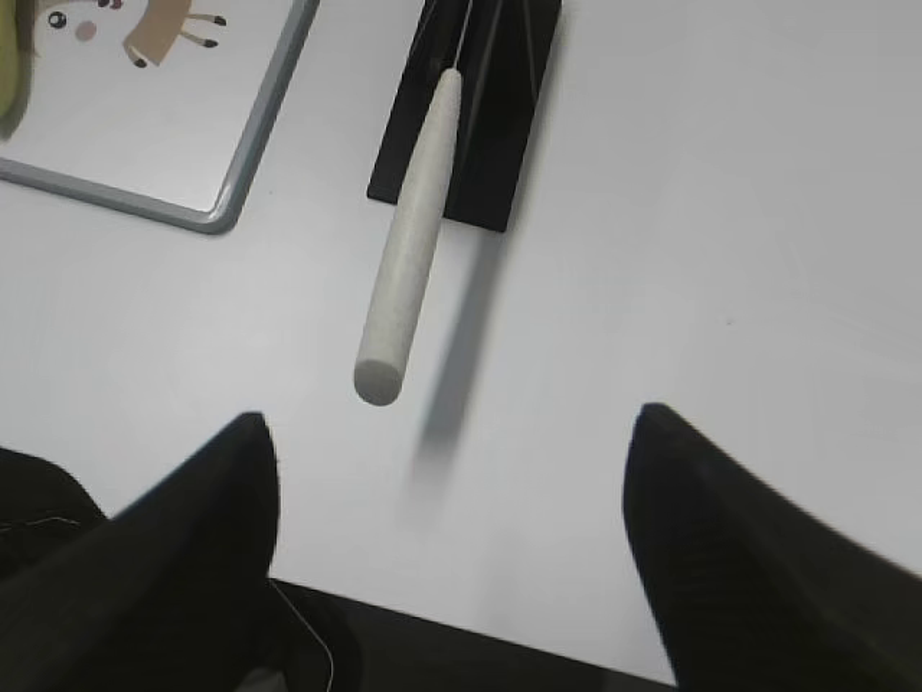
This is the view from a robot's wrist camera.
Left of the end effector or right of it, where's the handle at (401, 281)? left
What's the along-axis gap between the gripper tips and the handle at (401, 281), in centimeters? 13.6 centimeters
